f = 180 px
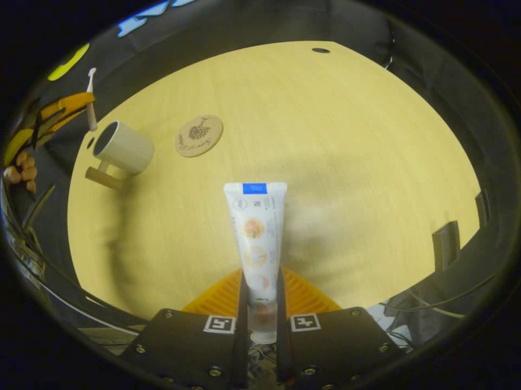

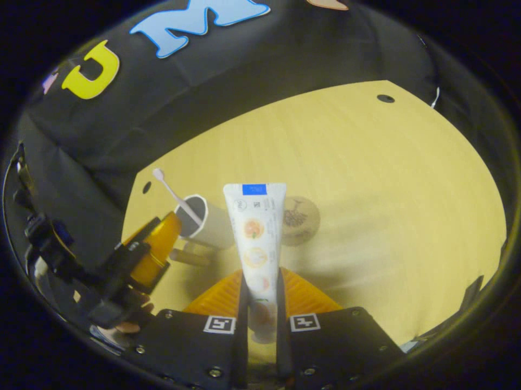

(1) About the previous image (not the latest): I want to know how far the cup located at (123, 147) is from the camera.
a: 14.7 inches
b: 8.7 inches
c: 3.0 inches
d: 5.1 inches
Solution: b
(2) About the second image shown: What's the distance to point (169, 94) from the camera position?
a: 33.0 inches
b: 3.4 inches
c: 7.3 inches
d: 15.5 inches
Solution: d
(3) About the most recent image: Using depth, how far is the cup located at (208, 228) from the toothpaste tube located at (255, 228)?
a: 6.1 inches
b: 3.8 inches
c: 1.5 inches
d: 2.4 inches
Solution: a
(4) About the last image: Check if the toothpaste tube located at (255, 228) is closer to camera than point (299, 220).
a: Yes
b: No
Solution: a
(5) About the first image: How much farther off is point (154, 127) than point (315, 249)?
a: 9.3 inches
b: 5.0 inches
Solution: b
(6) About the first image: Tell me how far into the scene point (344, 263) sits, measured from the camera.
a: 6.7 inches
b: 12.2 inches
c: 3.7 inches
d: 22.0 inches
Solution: a
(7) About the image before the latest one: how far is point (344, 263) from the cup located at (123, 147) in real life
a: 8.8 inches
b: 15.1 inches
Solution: b
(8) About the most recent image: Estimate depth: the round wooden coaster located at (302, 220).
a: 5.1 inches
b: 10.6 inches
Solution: b
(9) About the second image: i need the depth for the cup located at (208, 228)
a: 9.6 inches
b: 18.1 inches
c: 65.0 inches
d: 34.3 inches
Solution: a
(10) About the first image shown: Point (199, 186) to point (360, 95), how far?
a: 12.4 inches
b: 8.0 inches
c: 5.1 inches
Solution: a
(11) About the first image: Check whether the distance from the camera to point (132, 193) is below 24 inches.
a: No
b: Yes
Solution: b
